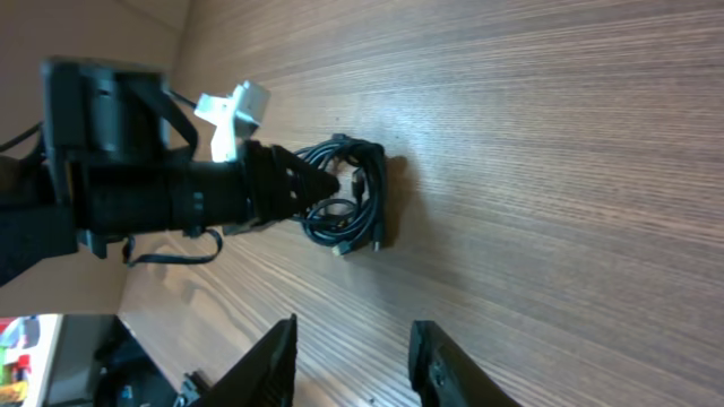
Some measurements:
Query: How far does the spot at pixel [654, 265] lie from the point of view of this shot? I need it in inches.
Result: 9.4in.
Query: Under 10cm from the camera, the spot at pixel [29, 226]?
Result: No.
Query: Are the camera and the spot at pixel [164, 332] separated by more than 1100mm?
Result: No.
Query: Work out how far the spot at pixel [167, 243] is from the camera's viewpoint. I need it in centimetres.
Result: 72.5cm.
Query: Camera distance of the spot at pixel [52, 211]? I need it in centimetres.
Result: 22.0cm.
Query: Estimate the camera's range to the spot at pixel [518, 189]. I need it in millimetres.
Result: 304mm.
